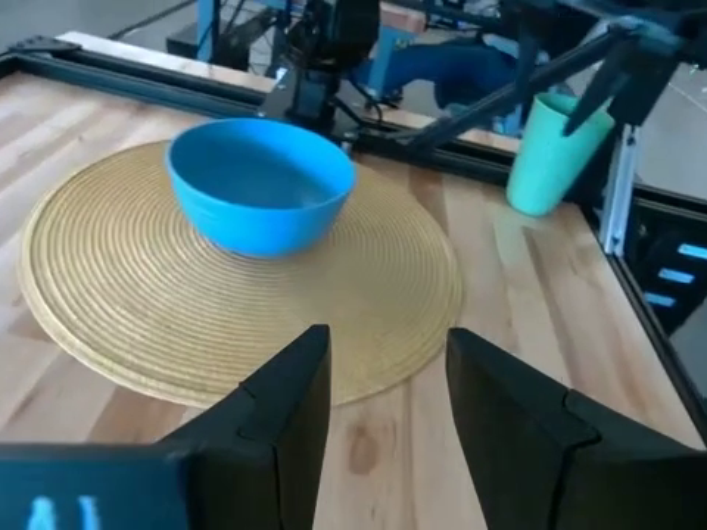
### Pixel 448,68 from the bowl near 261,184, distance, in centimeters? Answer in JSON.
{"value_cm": 156.0}

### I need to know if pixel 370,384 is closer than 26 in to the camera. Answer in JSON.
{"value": true}

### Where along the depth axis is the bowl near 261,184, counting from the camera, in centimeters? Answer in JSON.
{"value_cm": 44.9}

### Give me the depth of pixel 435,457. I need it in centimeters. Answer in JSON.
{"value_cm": 29.5}

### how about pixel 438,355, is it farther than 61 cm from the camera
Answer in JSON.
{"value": false}

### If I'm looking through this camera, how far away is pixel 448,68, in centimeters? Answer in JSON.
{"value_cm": 179.1}

